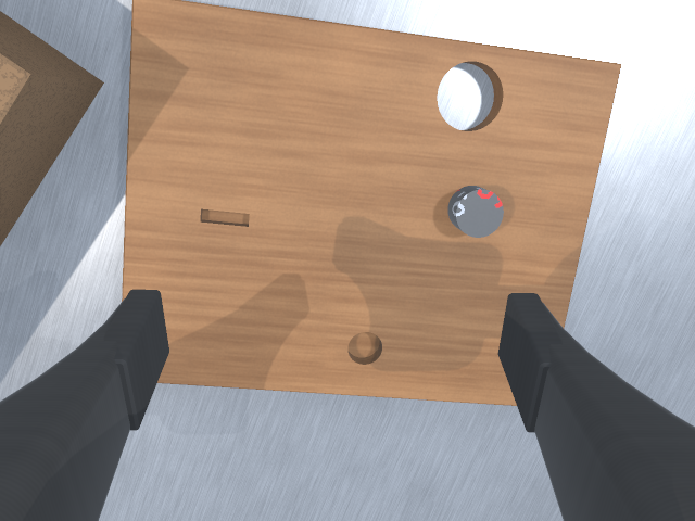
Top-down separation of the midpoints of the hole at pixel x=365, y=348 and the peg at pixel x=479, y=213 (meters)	0.060 metres
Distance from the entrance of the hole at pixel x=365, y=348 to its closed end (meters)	0.006 metres
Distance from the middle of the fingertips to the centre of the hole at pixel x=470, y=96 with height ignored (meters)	0.068 metres
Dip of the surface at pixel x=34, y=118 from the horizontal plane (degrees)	90°
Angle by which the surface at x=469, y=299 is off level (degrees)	0°
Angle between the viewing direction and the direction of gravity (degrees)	16°
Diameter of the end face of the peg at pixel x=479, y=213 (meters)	0.016 metres
